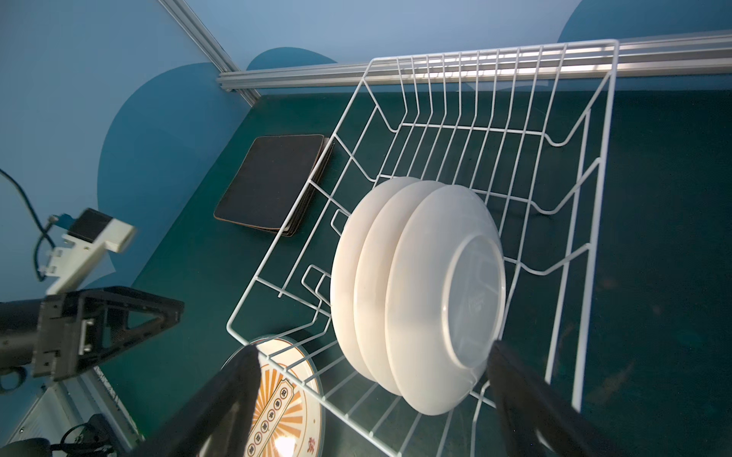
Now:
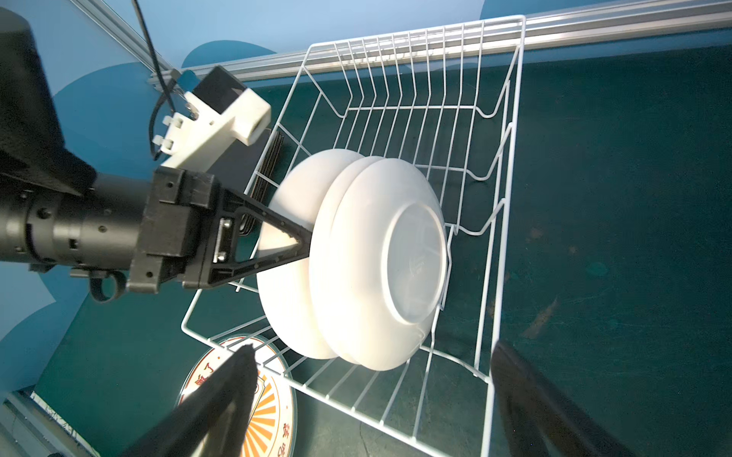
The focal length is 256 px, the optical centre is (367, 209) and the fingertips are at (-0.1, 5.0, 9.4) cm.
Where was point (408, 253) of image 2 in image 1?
[463, 287]
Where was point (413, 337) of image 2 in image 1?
[465, 383]
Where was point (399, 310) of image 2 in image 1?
[454, 350]
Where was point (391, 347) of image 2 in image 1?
[440, 389]
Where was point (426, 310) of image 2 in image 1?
[482, 355]
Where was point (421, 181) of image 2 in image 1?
[482, 210]
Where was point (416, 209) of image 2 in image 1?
[477, 241]
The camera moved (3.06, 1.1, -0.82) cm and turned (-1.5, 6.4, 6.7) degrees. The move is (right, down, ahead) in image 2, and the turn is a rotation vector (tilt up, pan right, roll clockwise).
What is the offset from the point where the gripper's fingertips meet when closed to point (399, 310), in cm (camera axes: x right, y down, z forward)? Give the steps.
In image 1: (454, 350)
Lens distortion: small
With the camera's turn undone = (454, 350) rotated by (1.5, -6.4, -6.7) degrees = (437, 328)
Disparity in x = 437 - 399 = 38 px
Pixels from centre = 437 - 367 = 70 px
Depth = (focal length · move right - pixels from centre · move ahead) / disparity = (256 · 3.06 - 70 · (-0.82)) / 38 = (783.36 - (-57.4)) / 38 = 840.76 / 38 = 22.1 cm
Right of the camera ≈ 2.7 cm
Down from the camera ≈ 8.2 cm
Offset = (right, down, depth) - fingertips = (2.7, 8.2, 22.1) - (-0.1, 5.0, 9.4) = (2.8, 3.2, 12.7) cm
Is that point where the fingertips would close? no
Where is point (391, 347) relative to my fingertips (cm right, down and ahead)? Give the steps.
In image 1: (440, 389)
Lens distortion: small
With the camera's turn undone = (440, 389) rotated by (1.5, -6.4, -6.7) degrees = (428, 367)
Disparity in x = 428 - 391 = 37 px
Pixels from centre = 428 - 367 = 61 px
Depth = (focal length · move right - pixels from centre · move ahead) / disparity = (256 · 3.06 - 61 · (-0.82)) / 37 = (783.36 - (-50.02)) / 37 = 833.38 / 37 = 22.5 cm
Right of the camera ≈ 2.1 cm
Down from the camera ≈ 11.3 cm
Offset = (right, down, depth) - fingertips = (2.1, 11.3, 22.5) - (-0.1, 5.0, 9.4) = (2.2, 6.3, 13.1) cm
Is that point where the fingertips would close? no
